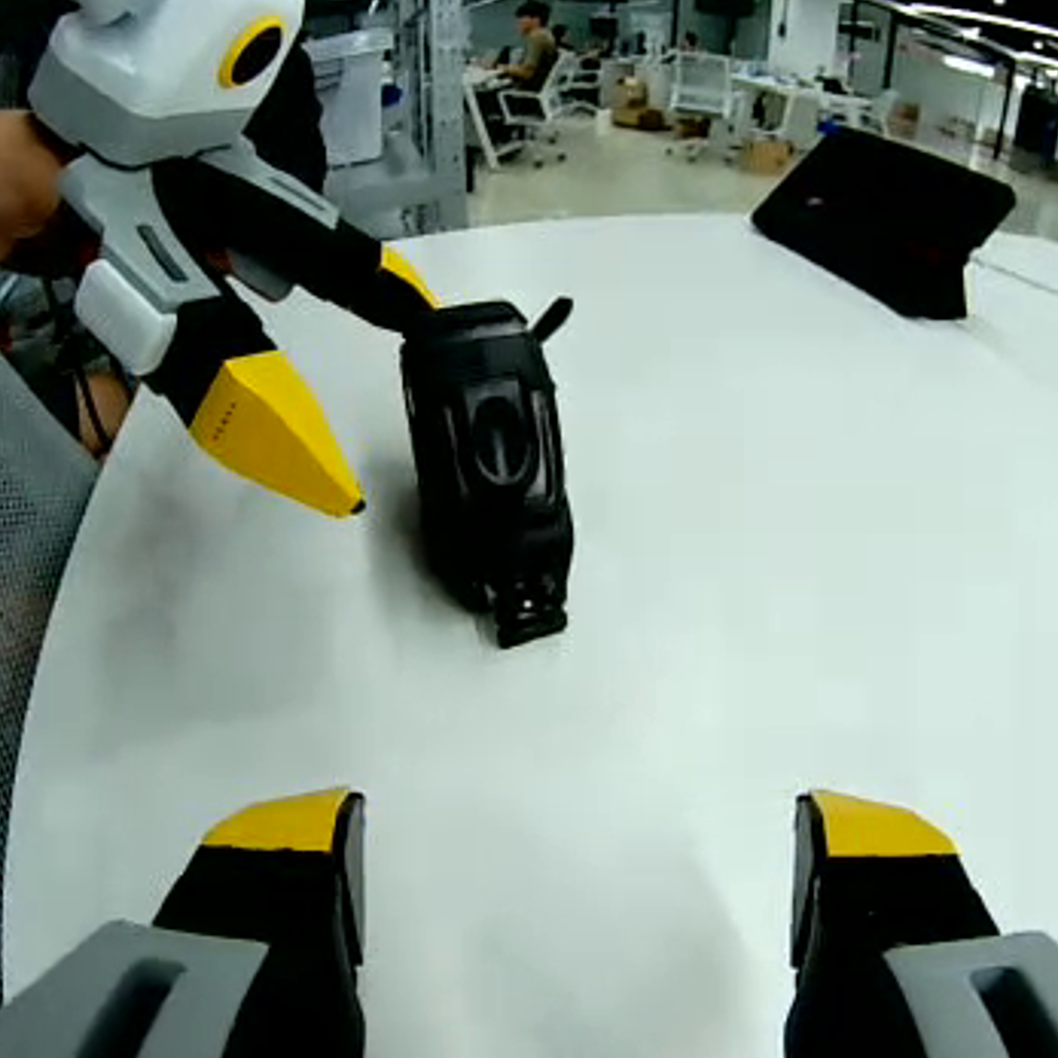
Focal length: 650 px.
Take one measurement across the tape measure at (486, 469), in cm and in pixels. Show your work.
True span ≈ 10.2 cm
Endpoints: (486, 303), (486, 611)
Apparent span = 611 − 303 = 308 px
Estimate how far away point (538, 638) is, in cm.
20.9
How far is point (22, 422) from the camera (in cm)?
23.8
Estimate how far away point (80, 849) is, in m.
0.13
